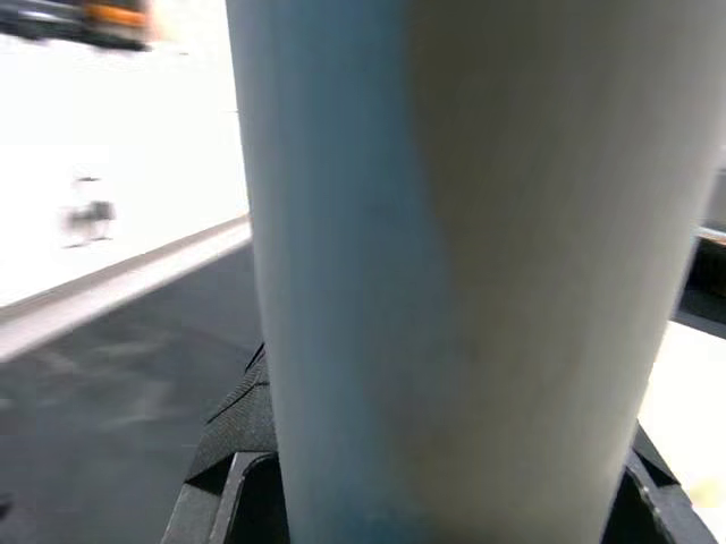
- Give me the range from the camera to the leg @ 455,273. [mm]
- Depth: 45mm.
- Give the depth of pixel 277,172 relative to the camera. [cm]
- The depth is 5cm.
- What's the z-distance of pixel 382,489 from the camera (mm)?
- 57mm, roughly.
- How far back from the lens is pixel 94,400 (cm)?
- It's about 34cm away.
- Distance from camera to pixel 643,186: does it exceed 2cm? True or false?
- True.
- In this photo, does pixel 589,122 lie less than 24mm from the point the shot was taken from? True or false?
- False.
